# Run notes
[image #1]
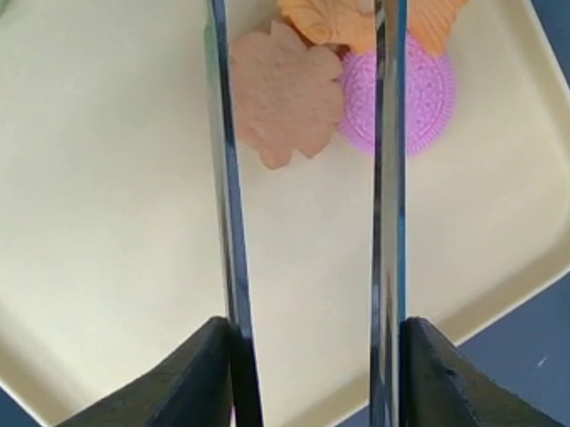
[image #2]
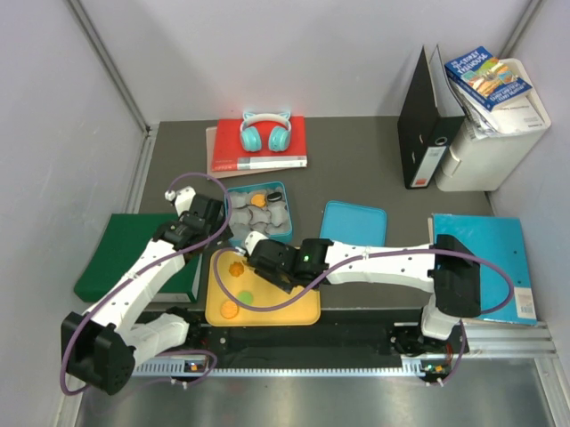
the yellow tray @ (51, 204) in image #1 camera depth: 226 millimetres.
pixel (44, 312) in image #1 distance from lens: 237 millimetres.
